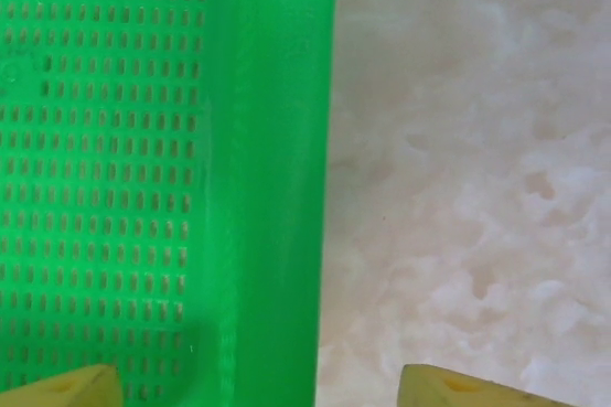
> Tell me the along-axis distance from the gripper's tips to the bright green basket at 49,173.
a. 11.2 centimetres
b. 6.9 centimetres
a.
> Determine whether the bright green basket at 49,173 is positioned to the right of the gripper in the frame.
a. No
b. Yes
a.
